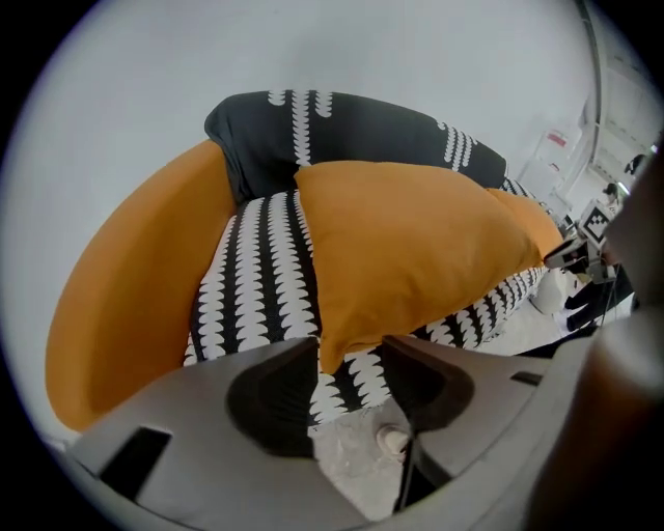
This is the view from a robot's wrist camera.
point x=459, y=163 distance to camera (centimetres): 50.8
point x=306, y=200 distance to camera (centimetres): 25.2
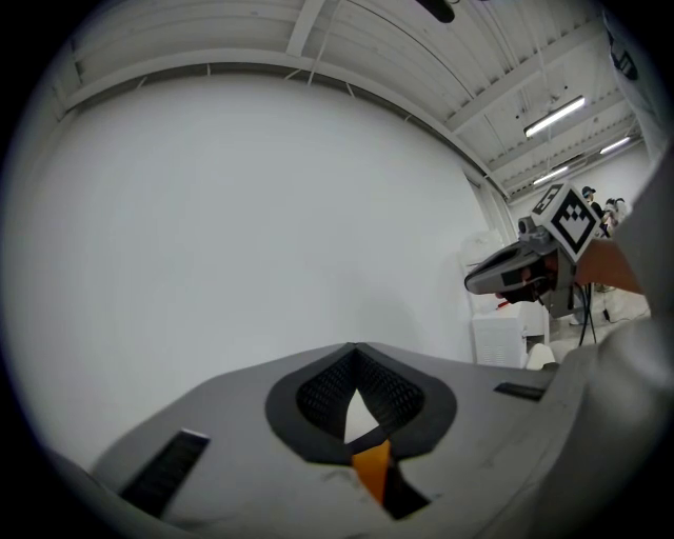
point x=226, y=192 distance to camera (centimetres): 41.4
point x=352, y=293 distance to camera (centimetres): 52.1
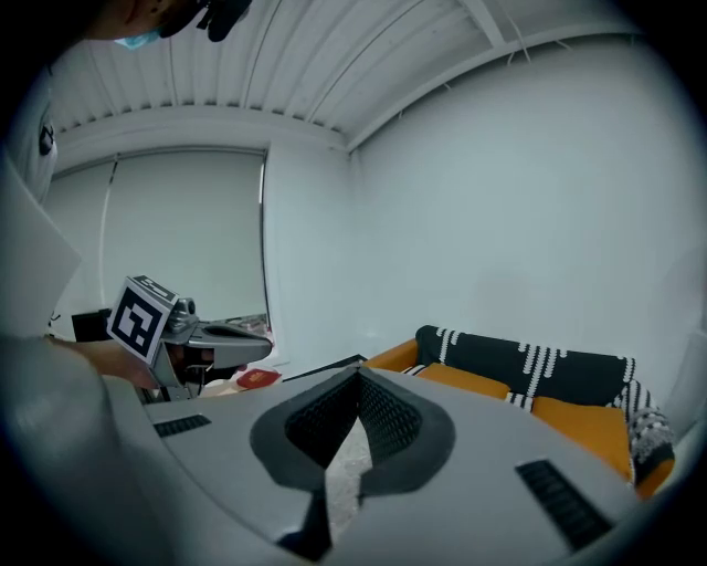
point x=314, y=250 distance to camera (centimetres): 155.6
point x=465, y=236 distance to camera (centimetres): 98.9
